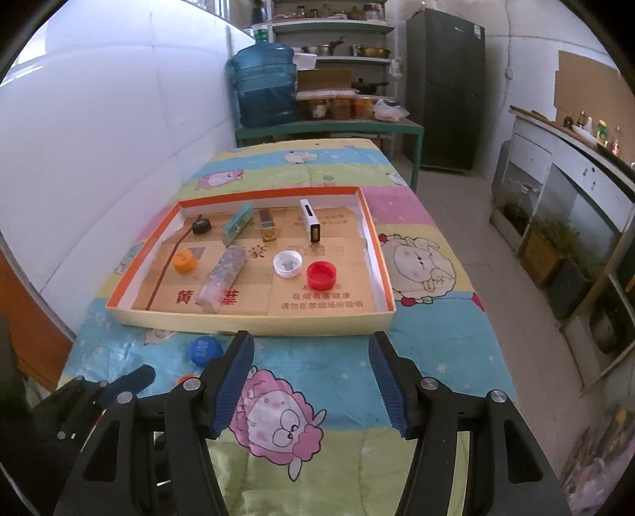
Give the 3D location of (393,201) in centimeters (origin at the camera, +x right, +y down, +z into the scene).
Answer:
(13.3, -11.5, 37.7)

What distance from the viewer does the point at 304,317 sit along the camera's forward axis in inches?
7.39

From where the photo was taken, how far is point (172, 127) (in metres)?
0.447

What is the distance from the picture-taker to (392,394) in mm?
78

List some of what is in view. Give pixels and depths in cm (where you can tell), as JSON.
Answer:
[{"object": "counter", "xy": [575, 166]}, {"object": "cartoon cloth", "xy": [357, 377], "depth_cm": 18.1}, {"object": "blue cap", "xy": [206, 351], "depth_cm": 18.8}, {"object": "blue water jug", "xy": [264, 85]}]

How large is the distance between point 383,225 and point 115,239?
0.430 meters

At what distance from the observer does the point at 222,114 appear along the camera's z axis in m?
0.728

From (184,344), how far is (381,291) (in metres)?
0.195

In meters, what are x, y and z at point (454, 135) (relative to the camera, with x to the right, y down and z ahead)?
(1.186, -1.141, 1.579)

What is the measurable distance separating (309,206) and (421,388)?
280mm

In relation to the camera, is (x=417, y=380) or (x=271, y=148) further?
(x=271, y=148)

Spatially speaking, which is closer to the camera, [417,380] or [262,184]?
[417,380]

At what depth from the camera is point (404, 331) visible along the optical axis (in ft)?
0.682

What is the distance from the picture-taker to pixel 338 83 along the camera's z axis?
2.833 ft

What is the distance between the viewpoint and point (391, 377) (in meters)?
0.082

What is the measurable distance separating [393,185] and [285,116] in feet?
2.362

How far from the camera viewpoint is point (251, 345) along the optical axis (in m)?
0.110

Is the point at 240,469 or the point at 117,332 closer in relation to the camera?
the point at 240,469
